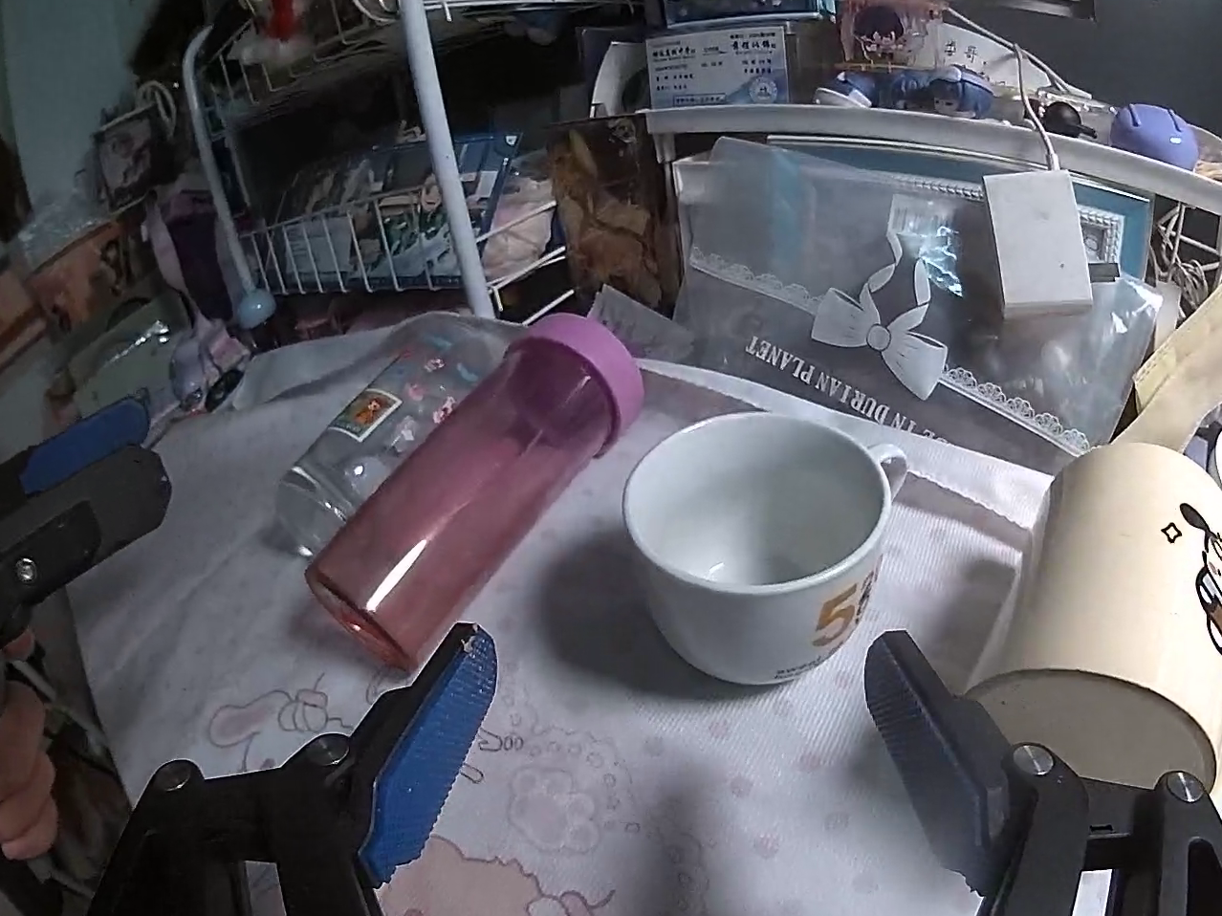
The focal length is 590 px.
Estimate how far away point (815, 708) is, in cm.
18.3
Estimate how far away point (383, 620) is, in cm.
18.1
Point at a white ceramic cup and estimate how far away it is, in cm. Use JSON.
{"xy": [755, 516], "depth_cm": 21.4}
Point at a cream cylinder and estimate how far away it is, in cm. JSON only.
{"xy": [1106, 659], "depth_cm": 9.9}
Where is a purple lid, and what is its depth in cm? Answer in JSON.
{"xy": [607, 357], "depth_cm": 26.7}
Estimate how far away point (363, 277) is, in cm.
37.2
